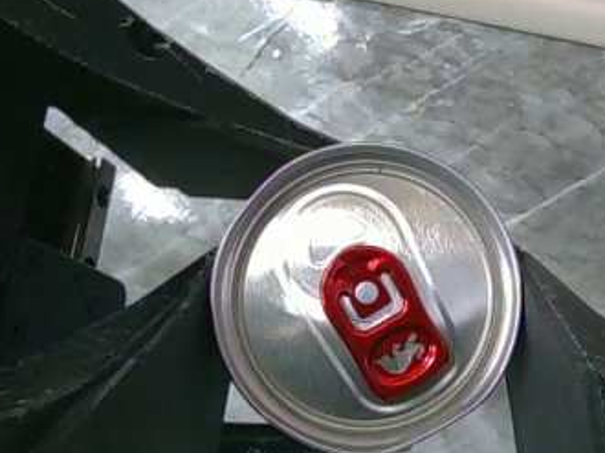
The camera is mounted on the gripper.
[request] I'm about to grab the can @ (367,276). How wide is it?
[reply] 2.0 inches.
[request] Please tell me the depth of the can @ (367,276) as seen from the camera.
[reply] 4.8 inches.
